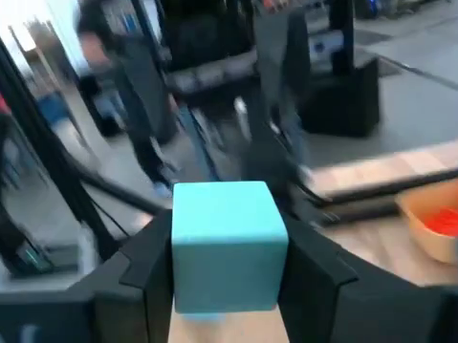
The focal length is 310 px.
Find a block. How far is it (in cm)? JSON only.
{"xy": [229, 237], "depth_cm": 8.0}
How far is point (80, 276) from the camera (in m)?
0.632
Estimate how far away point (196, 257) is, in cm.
8.1
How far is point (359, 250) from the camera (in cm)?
46.7
